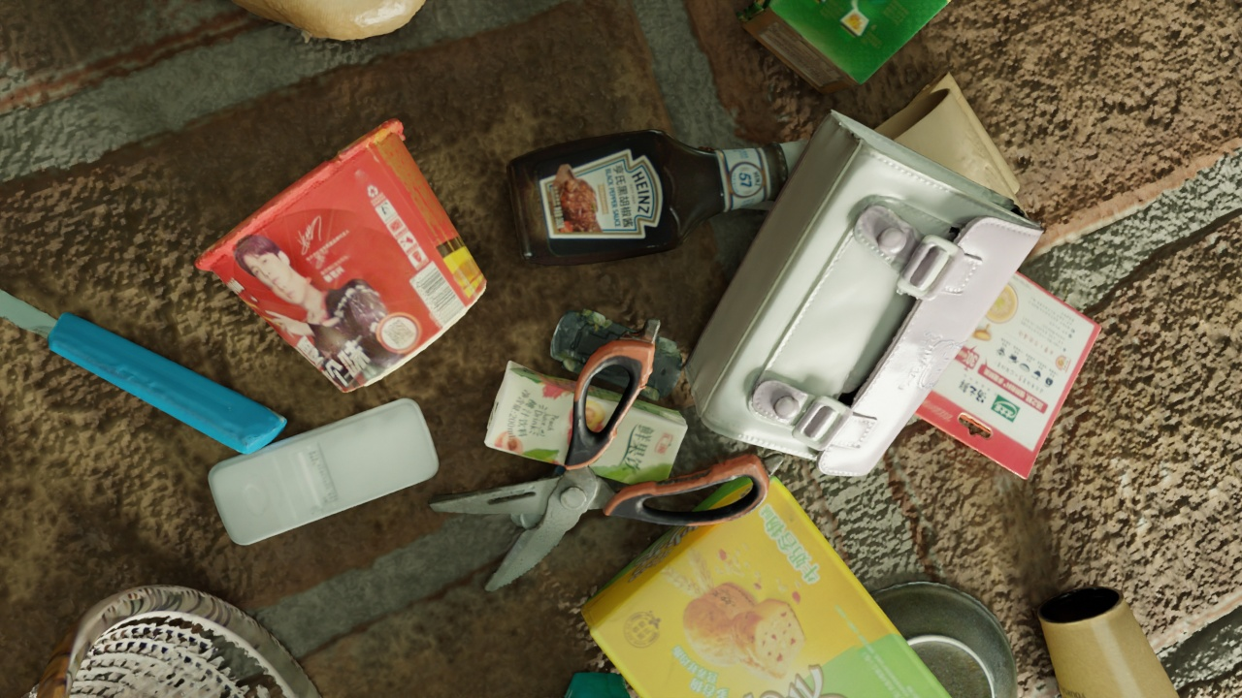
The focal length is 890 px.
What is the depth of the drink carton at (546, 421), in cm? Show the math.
Edge pixels: (494, 402), (676, 457)
True size: about 12.5 cm
Size in the image = sqrt((676 - 494)^2 + (457 - 402)^2) = 190 px
Distance = focal length * true size / size in the image = 890 * 12.5 / 190 = 58.6 cm
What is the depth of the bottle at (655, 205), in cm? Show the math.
Edge pixels: (508, 188), (806, 144)
True size: about 19.4 cm
Size in the image = sqrt((806 - 508)^2 + (188 - 144)^2) = 301 px
Distance = focal length * true size / size in the image = 890 * 19.4 / 301 = 57.4 cm
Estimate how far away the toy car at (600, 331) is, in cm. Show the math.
Edge pixels: (554, 330), (680, 376)
True size: about 8.9 cm
Size in the image = sqrt((680 - 554)^2 + (376 - 330)^2) = 134 px
Distance = focal length * true size / size in the image = 890 * 8.9 / 134 = 59.1 cm
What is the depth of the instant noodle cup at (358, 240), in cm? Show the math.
Edge pixels: (197, 267), (401, 122)
True size: about 14.4 cm
Size in the image = sqrt((401 - 197)^2 + (267 - 122)^2) = 250 px
Distance = focal length * true size / size in the image = 890 * 14.4 / 250 = 51.3 cm
